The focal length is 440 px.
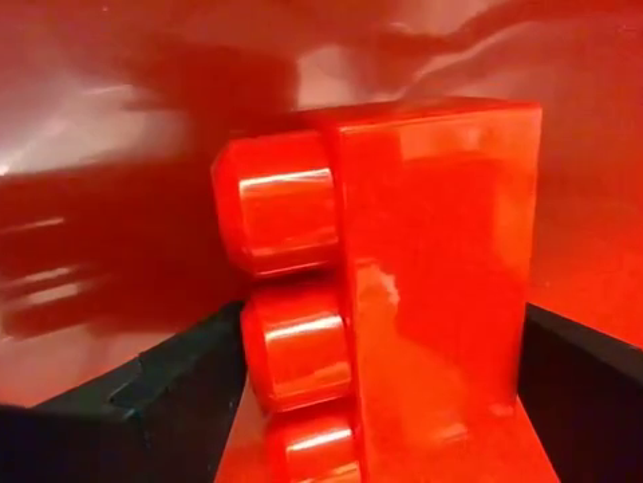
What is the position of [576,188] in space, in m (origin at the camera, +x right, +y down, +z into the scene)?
(0.073, -0.015, 0.121)

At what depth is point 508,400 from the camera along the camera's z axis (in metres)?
0.092

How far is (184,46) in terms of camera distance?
88 millimetres

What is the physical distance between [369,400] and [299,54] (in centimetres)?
7.3

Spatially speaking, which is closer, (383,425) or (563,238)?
(383,425)

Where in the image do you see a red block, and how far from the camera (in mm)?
[429, 269], 80 mm

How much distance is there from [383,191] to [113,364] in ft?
0.261

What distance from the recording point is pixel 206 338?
8.3 centimetres

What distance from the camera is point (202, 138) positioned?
9.5cm

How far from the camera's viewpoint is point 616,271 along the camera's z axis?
135 millimetres

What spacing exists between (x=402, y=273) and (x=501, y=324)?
0.025m

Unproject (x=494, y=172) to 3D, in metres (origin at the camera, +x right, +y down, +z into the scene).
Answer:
(0.031, -0.012, 0.077)

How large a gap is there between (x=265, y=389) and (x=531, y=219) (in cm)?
6.0

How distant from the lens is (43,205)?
9.2 cm

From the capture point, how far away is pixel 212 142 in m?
0.095

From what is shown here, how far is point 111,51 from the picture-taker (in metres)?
0.086

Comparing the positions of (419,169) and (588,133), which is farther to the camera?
(588,133)
